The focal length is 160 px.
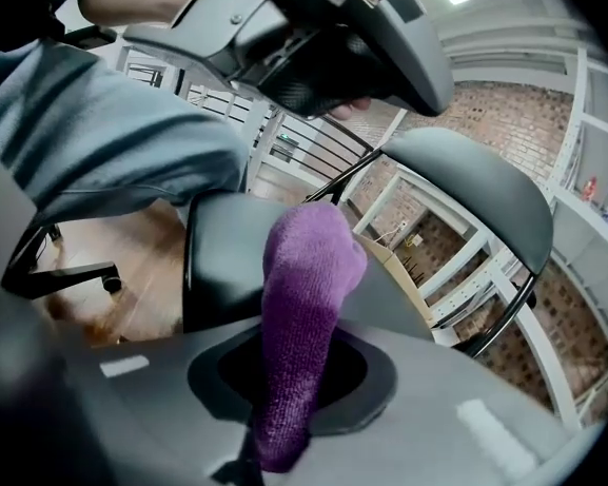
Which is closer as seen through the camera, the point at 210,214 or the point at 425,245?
the point at 210,214

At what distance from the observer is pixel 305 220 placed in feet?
0.263

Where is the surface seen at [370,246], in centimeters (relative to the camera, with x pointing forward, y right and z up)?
(77.7, 33.6, -1.7)

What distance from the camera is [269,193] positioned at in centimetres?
135.9

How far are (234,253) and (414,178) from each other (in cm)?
117.9

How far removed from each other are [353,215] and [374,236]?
20.65 inches

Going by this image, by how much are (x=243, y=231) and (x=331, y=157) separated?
2.610 meters

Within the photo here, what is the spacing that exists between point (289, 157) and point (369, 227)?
5.296 ft

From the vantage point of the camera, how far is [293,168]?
7.569 feet

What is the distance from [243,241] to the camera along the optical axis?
7.24 inches

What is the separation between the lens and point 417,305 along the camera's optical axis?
58.5 centimetres

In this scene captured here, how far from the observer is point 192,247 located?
13.8 cm

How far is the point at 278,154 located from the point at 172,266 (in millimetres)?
2323

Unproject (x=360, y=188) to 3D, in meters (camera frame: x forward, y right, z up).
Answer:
(2.386, 0.913, 0.869)

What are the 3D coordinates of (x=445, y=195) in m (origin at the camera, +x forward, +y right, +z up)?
(0.686, 0.771, 0.250)

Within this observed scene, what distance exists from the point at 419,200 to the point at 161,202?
60.45 inches

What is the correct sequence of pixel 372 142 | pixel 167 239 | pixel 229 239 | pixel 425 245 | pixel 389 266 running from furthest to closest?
pixel 372 142 → pixel 425 245 → pixel 389 266 → pixel 167 239 → pixel 229 239

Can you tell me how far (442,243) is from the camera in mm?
1107

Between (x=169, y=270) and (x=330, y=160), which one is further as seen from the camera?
(x=330, y=160)

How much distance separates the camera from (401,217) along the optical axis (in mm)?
1565

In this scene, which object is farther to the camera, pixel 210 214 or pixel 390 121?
pixel 390 121

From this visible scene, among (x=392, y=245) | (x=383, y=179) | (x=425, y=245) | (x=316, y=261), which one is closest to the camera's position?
(x=316, y=261)

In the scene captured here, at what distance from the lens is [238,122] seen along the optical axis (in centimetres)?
181.4
